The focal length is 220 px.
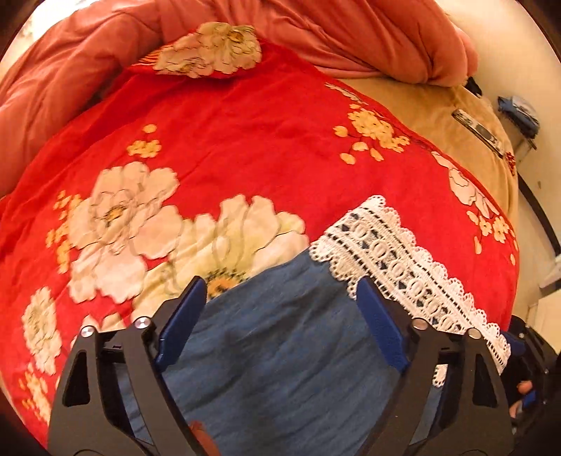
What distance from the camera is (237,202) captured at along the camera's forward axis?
183mm

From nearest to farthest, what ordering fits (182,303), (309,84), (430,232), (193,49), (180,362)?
(182,303) < (180,362) < (430,232) < (193,49) < (309,84)

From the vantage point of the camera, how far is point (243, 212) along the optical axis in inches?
7.02

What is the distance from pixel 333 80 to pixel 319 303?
341 mm

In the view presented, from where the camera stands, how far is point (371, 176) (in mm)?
195

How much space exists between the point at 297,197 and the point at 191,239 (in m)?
0.096

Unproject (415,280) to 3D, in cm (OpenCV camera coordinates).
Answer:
(9.2, 3.8, 12.3)

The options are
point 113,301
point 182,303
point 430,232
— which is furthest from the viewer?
point 430,232

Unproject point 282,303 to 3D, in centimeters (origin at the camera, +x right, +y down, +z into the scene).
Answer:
(0.1, 4.9, 12.8)

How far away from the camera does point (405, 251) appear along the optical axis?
0.435ft

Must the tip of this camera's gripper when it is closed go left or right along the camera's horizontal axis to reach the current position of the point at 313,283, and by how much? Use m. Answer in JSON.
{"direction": "right", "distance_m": 0.022}

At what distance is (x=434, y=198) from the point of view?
17.9 cm

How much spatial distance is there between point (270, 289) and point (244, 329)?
3.1cm

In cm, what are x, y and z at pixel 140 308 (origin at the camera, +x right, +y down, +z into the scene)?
(-11.1, 6.7, 13.5)

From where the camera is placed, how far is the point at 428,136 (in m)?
0.256

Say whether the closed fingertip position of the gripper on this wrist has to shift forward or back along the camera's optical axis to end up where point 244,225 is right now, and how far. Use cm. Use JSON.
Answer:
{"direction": "forward", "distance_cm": 4.2}

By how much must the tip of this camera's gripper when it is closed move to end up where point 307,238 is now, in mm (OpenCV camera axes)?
(22, -23, 36)

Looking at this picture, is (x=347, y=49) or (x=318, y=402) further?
(x=347, y=49)

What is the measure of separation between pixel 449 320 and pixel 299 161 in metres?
0.190

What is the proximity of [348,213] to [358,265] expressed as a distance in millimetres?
38

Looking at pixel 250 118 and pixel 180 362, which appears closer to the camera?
pixel 180 362

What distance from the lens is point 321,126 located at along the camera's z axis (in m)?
0.229

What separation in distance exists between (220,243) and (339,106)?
23.3 centimetres

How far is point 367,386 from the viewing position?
0.098 meters

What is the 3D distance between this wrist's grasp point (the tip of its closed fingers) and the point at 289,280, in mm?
8

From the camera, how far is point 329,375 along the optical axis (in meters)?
0.105
